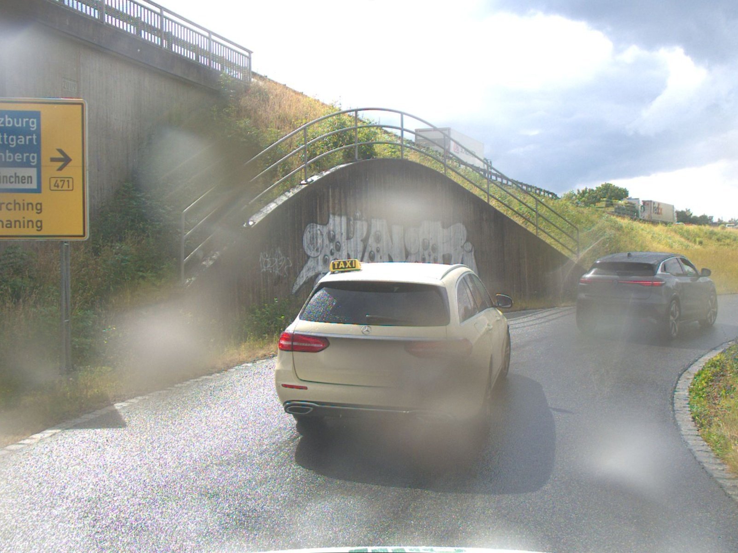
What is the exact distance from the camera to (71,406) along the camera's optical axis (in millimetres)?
7889

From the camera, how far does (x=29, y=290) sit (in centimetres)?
1293

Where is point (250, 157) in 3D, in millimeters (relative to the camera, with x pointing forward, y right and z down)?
(17785, -2846, -2707)

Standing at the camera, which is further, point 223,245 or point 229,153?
point 229,153

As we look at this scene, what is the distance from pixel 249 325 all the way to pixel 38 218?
4.55 m

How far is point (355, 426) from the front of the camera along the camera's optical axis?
6686 millimetres

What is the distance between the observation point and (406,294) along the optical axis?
591 centimetres

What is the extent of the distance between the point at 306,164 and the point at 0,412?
968cm

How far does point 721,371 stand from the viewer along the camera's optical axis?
1068 cm

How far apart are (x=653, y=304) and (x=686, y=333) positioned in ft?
5.48

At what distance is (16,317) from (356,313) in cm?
842

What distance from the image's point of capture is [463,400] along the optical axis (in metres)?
5.76

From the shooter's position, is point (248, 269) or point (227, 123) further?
point (227, 123)

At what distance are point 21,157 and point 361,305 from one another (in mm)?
6216

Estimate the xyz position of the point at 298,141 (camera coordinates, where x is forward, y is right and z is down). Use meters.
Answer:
(19.26, -1.83, -3.33)

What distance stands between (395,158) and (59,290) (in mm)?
9553

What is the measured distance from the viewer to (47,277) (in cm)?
1424

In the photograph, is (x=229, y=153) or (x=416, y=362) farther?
(x=229, y=153)

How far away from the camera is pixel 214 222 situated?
15.0 meters

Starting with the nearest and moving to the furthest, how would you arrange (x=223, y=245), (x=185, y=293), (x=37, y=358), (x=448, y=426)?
(x=448, y=426)
(x=37, y=358)
(x=185, y=293)
(x=223, y=245)

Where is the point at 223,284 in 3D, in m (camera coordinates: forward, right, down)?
(13.85, -2.72, 0.13)

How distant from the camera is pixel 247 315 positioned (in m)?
13.8

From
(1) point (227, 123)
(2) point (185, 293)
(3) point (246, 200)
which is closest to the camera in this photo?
(2) point (185, 293)
